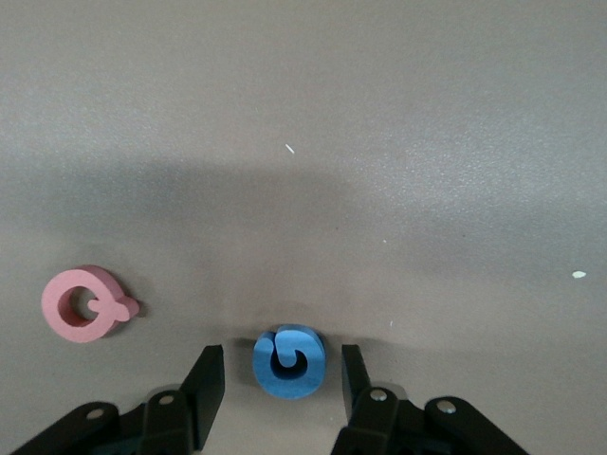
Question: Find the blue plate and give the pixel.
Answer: Not visible.

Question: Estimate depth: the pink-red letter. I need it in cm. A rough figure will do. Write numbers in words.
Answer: Sixteen centimetres.

